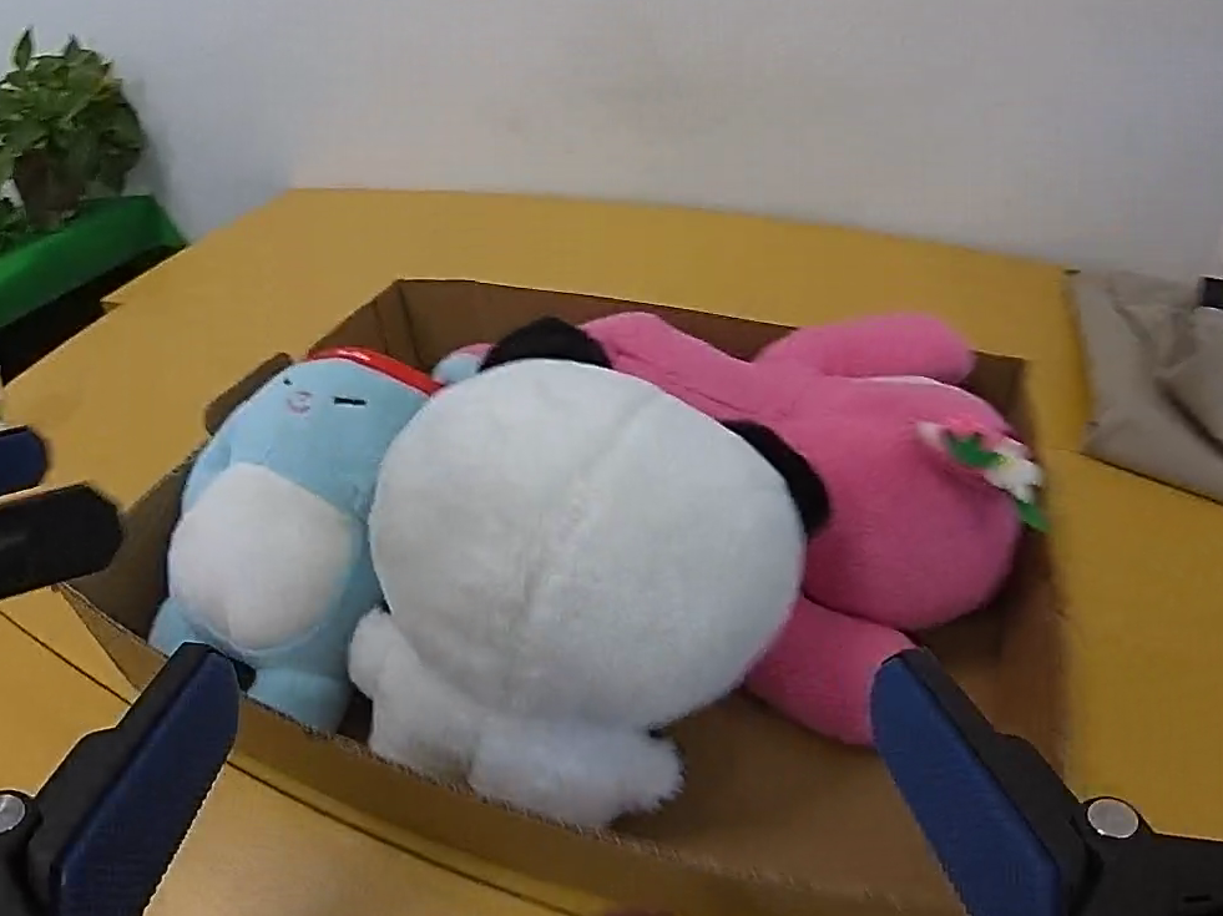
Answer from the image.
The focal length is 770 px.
If x increases rightward in the image, is the image x of the pink plush at pixel (914, 548) minus the image x of the big white plush at pixel (589, 555) positive or negative?
Answer: positive
Which way should I push the pink plush at pixel (914, 548) to get it farther from the big white plush at pixel (589, 555): left or right, from the camera's view?
Answer: right
Is the blue plush at pixel (269, 548)'s pixel x-coordinate greater than half the image width?
Answer: no
